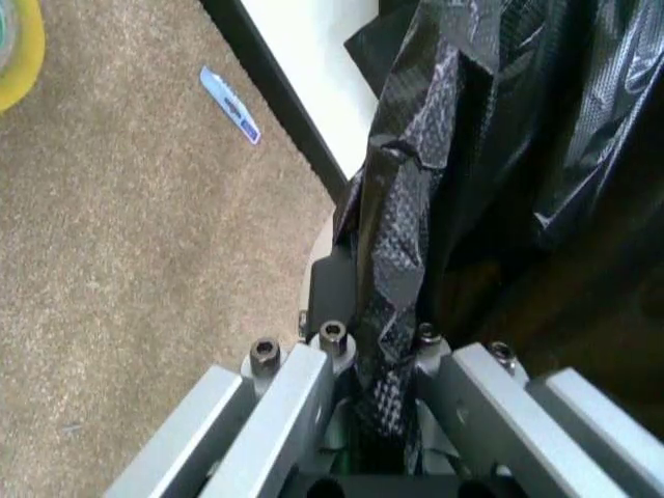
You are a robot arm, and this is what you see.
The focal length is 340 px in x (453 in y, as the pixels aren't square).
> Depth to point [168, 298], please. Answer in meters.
0.402 m.
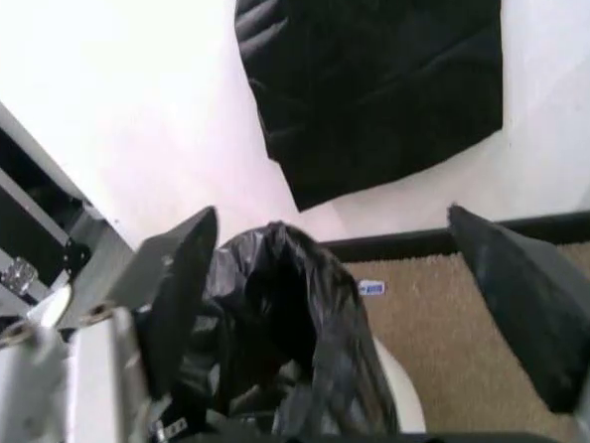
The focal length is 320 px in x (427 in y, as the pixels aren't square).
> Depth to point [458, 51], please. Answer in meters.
0.394 m.
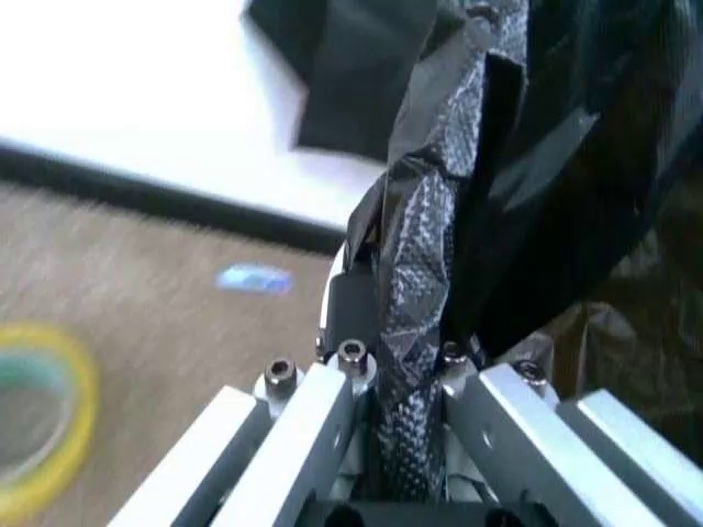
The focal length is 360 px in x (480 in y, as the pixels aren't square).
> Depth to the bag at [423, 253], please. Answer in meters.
0.091 m.
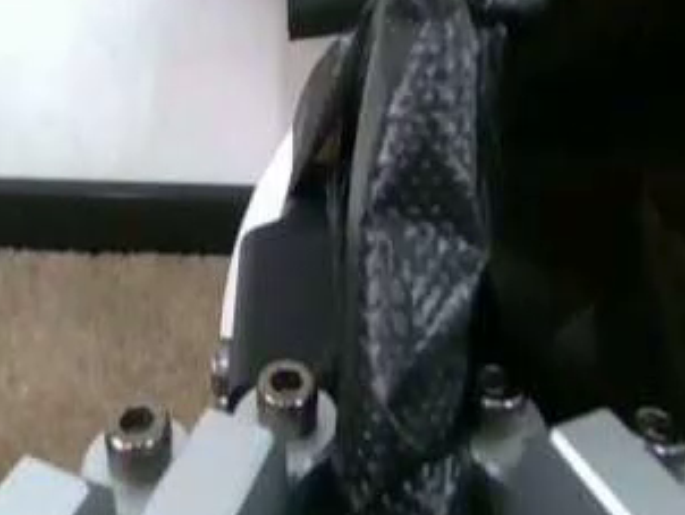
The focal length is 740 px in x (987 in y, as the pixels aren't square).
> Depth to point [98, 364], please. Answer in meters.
0.506 m.
